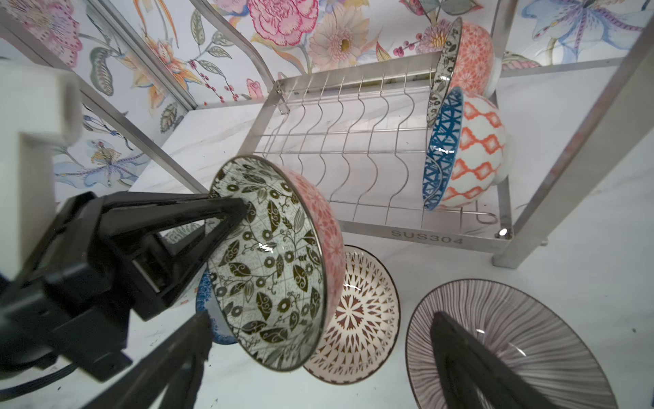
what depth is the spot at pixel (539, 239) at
roughly 18.4 cm

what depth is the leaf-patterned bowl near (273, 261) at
roughly 18.7 cm

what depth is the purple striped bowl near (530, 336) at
roughly 17.1 cm

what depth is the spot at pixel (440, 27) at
roughly 39.0 cm

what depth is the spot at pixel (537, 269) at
roughly 22.9 cm

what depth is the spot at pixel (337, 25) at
roughly 43.9 cm

